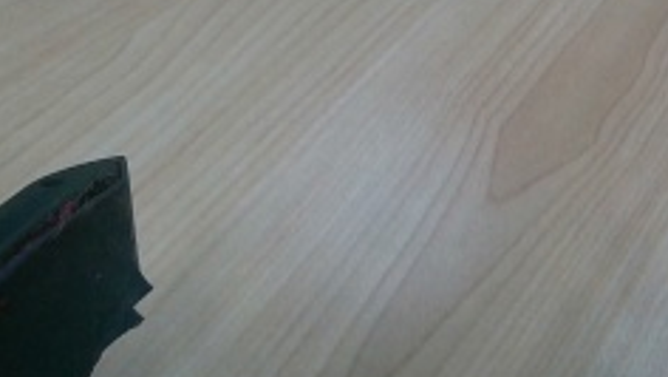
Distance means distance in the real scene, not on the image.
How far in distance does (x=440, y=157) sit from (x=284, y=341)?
2.42 inches

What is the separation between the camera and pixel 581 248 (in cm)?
13.9

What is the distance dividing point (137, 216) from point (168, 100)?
42 millimetres

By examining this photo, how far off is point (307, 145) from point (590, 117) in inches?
3.03

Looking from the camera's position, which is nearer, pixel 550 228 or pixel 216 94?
pixel 550 228

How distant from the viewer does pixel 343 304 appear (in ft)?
0.46

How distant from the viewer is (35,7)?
0.731 feet

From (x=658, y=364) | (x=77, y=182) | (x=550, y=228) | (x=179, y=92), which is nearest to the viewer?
(x=77, y=182)

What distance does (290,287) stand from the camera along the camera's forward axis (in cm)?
14.3

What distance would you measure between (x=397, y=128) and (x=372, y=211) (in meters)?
0.03

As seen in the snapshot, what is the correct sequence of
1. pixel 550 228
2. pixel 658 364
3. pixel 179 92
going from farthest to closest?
1. pixel 179 92
2. pixel 550 228
3. pixel 658 364

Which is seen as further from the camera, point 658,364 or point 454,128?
point 454,128

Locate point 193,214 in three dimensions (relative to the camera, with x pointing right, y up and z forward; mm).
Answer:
(-35, -6, 159)

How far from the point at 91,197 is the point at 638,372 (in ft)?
0.35

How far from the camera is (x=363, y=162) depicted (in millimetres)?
162

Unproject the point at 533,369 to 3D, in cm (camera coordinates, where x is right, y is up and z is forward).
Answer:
(4.1, -3.7, 12.5)

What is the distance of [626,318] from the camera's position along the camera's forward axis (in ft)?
0.42

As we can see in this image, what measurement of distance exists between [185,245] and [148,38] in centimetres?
8.5

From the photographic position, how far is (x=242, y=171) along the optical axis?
6.52 inches

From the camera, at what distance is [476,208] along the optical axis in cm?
14.9

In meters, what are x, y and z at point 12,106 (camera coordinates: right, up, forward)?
(-0.098, 0.025, 0.192)

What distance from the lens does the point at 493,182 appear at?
0.501 ft
